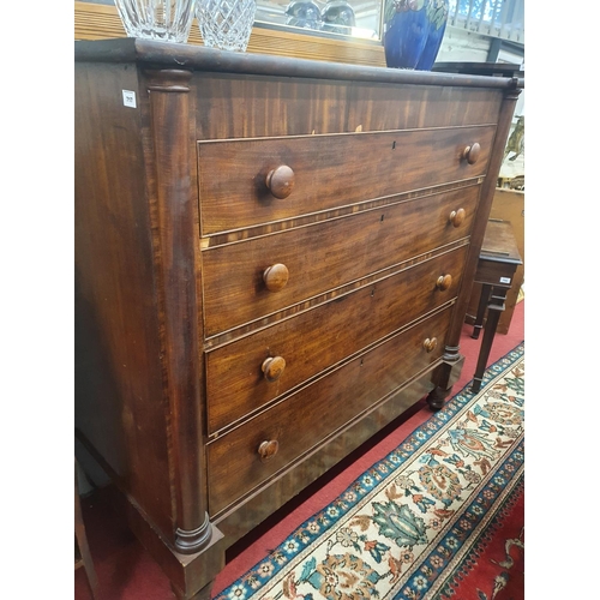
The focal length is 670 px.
Question: How far is the bottom drawer at (317, 412) from where the picture was taken (meters)? Format: JSON
Answer: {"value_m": 2.04}

